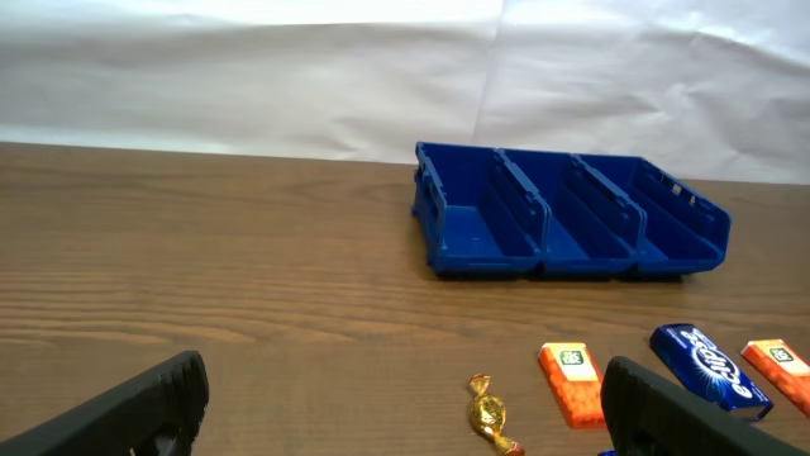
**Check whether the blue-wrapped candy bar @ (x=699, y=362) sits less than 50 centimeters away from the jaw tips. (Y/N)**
Y

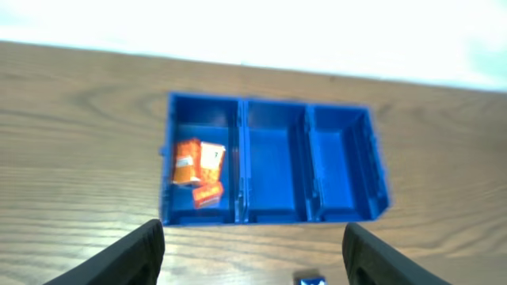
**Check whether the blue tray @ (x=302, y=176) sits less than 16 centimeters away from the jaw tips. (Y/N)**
N

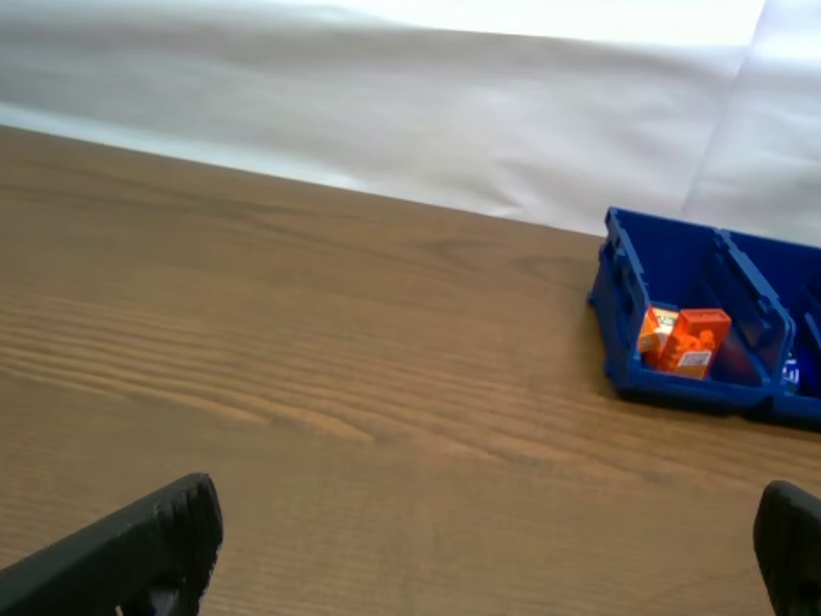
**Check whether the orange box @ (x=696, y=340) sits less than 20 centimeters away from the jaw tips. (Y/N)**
N

